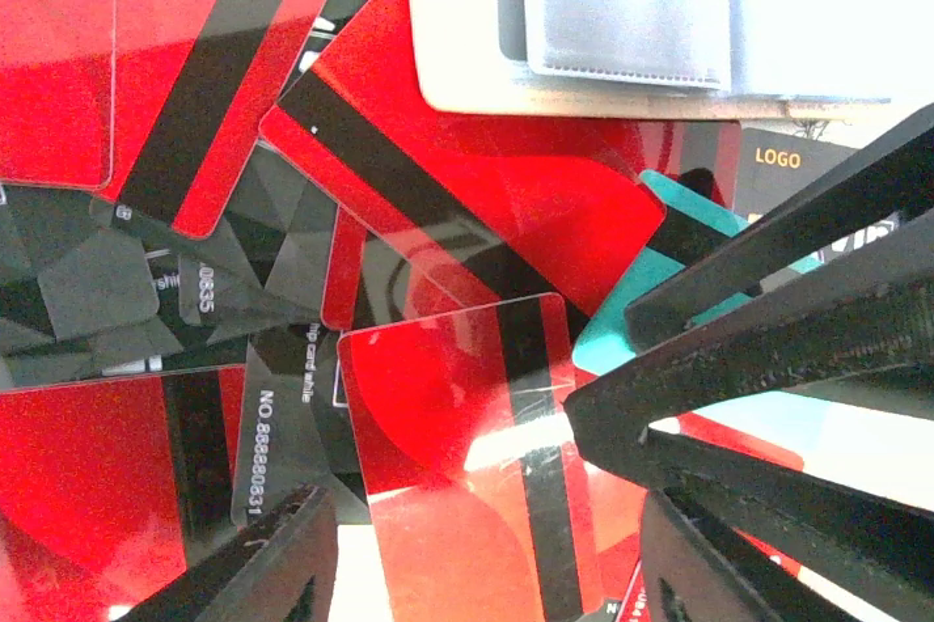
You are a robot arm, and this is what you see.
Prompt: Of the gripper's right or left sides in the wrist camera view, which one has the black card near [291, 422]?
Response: left

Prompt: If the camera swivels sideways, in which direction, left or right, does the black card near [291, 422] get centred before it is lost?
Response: left

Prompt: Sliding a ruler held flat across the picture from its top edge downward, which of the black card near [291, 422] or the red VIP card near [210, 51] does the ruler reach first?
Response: the red VIP card

